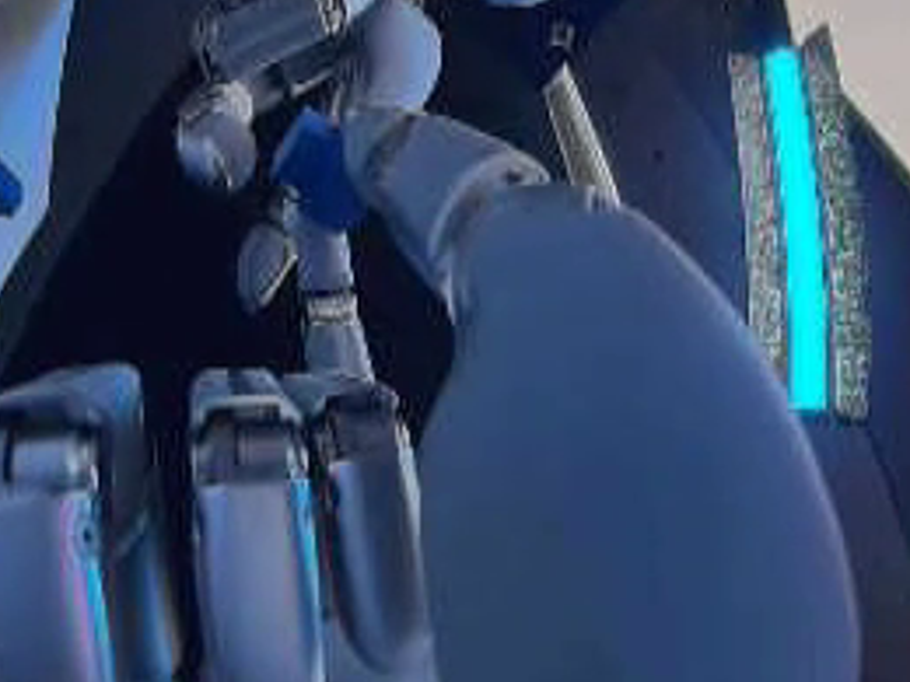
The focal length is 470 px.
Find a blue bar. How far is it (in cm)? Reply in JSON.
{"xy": [785, 99], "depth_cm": 45.1}
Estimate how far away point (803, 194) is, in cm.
43.9
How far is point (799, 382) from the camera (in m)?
0.43
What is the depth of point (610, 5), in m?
2.46
